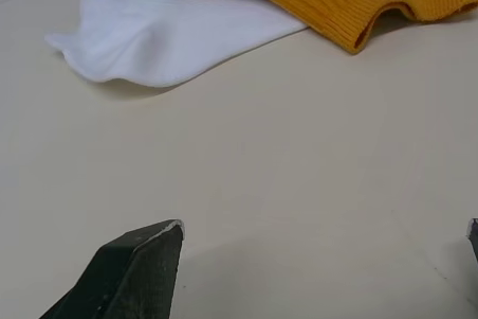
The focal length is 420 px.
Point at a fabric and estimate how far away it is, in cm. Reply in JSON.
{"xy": [154, 36], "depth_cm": 19.3}
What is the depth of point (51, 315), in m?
0.063
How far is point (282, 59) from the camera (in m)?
0.186
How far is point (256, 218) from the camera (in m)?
0.129
